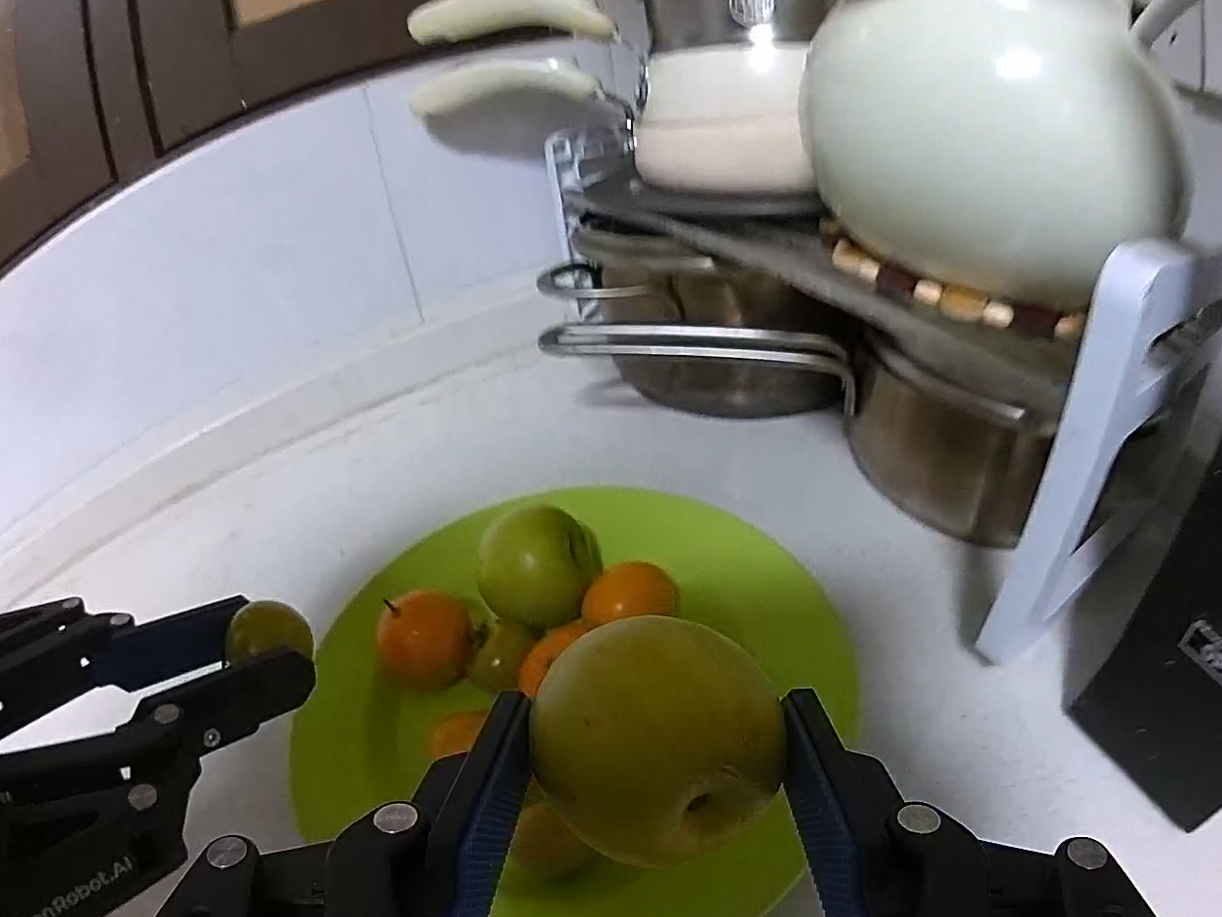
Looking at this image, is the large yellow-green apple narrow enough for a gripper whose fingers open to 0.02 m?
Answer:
no
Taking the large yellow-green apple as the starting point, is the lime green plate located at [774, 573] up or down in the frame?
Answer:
up
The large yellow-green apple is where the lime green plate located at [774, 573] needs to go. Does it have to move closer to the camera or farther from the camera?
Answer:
closer
